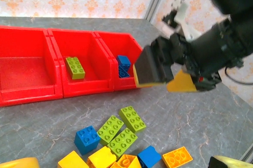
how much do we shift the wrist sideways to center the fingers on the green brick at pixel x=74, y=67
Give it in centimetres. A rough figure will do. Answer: 12 cm left.
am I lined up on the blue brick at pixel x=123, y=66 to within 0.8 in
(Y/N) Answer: N.
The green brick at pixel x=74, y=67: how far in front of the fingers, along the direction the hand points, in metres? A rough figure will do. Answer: 0.36 m.
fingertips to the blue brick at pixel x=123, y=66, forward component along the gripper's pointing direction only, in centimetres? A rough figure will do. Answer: 42 cm.
